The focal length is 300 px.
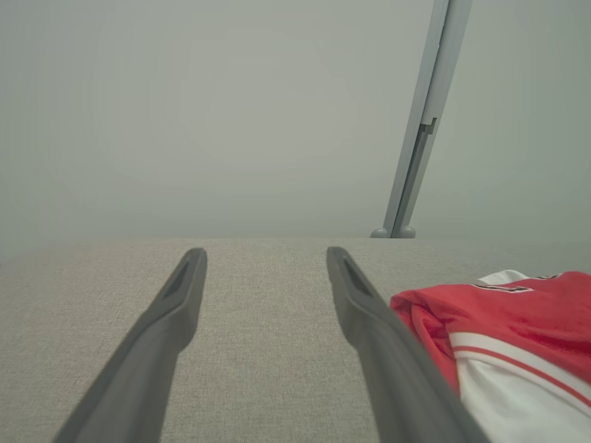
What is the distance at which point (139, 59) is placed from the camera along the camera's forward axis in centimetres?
53.9

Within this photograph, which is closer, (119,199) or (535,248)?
(535,248)

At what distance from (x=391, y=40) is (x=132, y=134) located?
0.536 meters

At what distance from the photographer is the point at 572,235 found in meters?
0.856

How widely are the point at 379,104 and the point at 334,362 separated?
555 millimetres

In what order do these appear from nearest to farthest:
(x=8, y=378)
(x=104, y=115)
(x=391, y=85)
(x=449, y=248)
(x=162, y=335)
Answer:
(x=162, y=335) < (x=8, y=378) < (x=449, y=248) < (x=104, y=115) < (x=391, y=85)

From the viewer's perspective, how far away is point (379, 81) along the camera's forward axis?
0.624 meters

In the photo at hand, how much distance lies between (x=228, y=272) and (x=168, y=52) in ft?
1.466

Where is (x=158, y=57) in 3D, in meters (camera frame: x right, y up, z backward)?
(-0.251, 0.302, -0.543)

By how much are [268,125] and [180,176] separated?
216mm

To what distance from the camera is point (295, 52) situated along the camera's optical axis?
578 mm

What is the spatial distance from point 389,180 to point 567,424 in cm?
59.6

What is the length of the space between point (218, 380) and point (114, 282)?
0.590 ft

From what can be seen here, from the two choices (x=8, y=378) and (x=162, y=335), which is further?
(x=8, y=378)

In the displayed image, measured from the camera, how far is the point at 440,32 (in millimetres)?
603

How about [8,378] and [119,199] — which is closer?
[8,378]

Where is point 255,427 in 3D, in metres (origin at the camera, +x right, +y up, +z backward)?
(-0.026, -0.134, -0.186)

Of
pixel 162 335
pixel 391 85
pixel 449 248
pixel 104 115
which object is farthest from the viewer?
pixel 391 85

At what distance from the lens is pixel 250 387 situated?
0.693ft

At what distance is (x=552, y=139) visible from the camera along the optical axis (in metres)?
0.725

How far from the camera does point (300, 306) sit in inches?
11.60

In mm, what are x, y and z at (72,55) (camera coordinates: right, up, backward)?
(-401, 301, -514)

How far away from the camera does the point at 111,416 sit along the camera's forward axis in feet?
0.159
